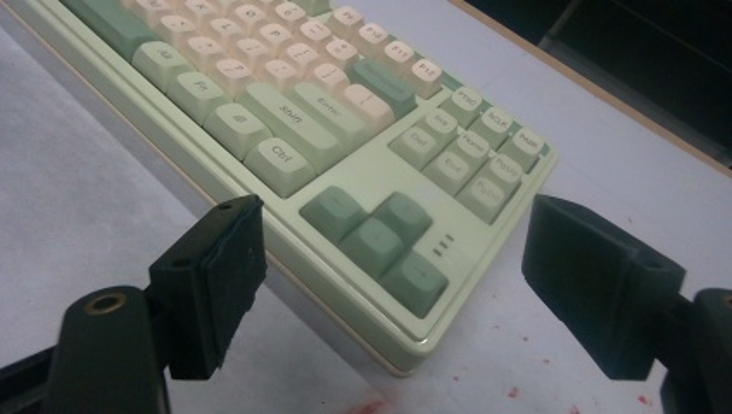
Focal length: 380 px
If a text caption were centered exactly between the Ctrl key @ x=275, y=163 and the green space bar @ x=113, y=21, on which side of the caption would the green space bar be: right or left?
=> left
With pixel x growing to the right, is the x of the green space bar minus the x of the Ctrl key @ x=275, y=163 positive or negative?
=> negative
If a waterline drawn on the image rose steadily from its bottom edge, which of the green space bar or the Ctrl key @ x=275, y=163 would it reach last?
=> the green space bar
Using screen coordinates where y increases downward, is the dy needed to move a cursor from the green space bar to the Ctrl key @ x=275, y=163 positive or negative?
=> positive
